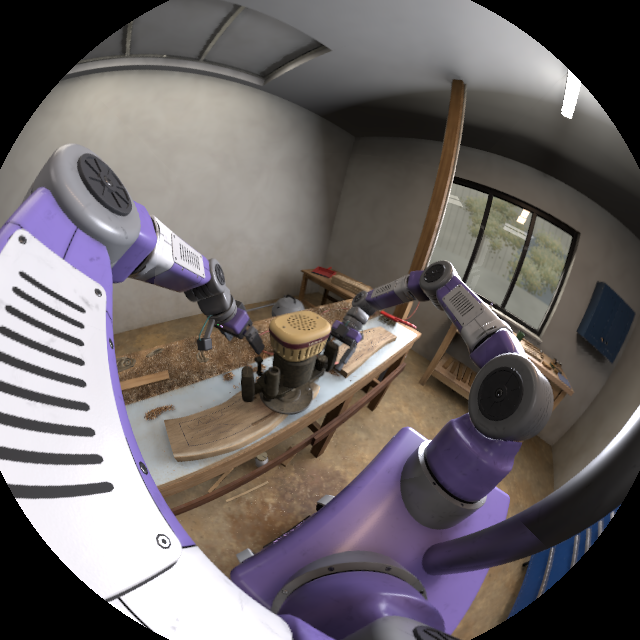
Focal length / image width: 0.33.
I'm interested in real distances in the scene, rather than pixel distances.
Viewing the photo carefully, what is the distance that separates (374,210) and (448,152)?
175.2cm

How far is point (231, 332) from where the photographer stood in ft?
1.440

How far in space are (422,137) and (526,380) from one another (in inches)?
117.48

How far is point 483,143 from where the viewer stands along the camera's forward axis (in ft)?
3.901

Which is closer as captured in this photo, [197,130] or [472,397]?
[472,397]

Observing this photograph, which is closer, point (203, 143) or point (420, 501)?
point (420, 501)

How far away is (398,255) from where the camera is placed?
2498 mm

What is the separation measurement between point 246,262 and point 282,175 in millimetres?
1157

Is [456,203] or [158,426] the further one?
[456,203]

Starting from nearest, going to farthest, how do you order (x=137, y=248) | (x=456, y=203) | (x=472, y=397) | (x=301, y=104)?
(x=137, y=248), (x=472, y=397), (x=301, y=104), (x=456, y=203)

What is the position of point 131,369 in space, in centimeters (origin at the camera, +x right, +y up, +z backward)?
(-68.9, -18.1, -54.8)

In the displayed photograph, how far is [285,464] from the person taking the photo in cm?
106.8

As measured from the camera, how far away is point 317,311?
1.268m

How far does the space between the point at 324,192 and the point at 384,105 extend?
4.987 feet

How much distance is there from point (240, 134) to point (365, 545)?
8.854 ft

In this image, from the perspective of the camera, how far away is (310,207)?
2638 millimetres

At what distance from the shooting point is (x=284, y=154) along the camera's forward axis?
194.8cm

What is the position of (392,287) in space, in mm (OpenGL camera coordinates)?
(206, 92, -576)

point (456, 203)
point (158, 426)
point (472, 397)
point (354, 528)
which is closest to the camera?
point (354, 528)

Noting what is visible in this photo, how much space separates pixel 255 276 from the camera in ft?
8.595

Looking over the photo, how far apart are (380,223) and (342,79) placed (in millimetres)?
1873

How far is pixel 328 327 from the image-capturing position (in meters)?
0.529

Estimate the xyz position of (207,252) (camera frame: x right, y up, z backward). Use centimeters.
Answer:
(-121.6, 73.0, -200.4)
